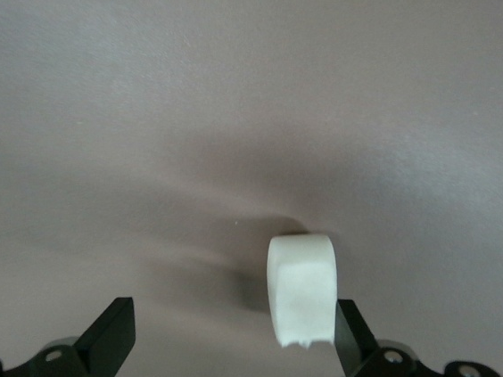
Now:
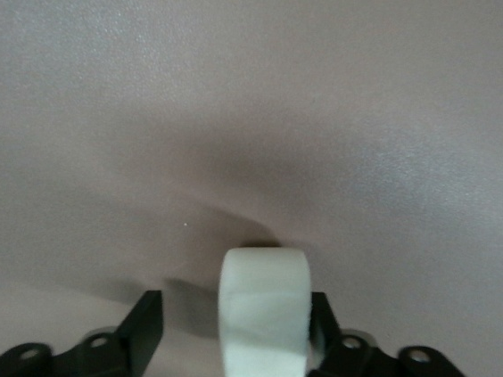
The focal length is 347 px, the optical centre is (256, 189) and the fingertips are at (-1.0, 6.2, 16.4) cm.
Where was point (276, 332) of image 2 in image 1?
[311, 298]
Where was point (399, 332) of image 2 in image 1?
[411, 301]
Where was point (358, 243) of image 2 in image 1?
[370, 229]
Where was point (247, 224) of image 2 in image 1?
[283, 218]
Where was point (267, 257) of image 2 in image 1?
[300, 242]
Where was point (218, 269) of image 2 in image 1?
[265, 253]
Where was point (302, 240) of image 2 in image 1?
[326, 228]
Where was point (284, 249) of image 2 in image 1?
[313, 236]
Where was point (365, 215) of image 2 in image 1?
[373, 207]
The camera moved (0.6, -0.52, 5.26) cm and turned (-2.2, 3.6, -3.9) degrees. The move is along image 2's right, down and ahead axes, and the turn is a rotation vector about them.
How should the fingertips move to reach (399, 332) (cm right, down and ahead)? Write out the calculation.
In image 1: (411, 301)
Lens distortion: small
With the camera's turn undone = (411, 301) rotated by (2.2, -3.6, 3.9) degrees = (377, 293)
Shift in y = 293 − 332 = -39 px
Pixels from centre = 293 − 189 = 104 px
Depth = (focal length × move down − pixels from centre × move ahead) ÷ shift = (347 × (-0.52) − 104 × 5.26) ÷ (-39) = (-180.44 − 547.04) ÷ (-39) = -727.48 ÷ (-39) = 18.7 cm
Right of the camera ≈ 7.8 cm
Down from the camera ≈ 7.8 cm
Offset = (right, down, depth) − fingertips = (7.8, 7.8, 18.7) − (-1.0, 6.2, 16.4) = (8.8, 1.6, 2.3) cm
Between the fingers? no
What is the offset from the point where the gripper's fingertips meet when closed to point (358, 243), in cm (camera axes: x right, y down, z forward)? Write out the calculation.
In image 1: (370, 229)
Lens distortion: small
With the camera's turn undone = (370, 229) rotated by (2.2, -3.6, 3.9) degrees = (343, 222)
Shift in y = 222 − 243 = -21 px
Pixels from centre = 222 − 189 = 33 px
Depth = (focal length × move down − pixels from centre × move ahead) ÷ shift = (347 × (-0.52) − 33 × 5.26) ÷ (-21) = (-180.44 − 173.58) ÷ (-21) = -354.02 ÷ (-21) = 16.9 cm
Right of the camera = (x − centre x) × depth ÷ focal length = (358 − 256) × 16.9 ÷ 347 = 5.0 cm
Down from the camera = (y − centre y) × depth ÷ focal length = (243 − 189) × 16.9 ÷ 347 = 2.6 cm
Offset = (right, down, depth) − fingertips = (5.0, 2.6, 16.9) − (-1.0, 6.2, 16.4) = (6.0, -3.6, 0.5) cm
Between the fingers? no
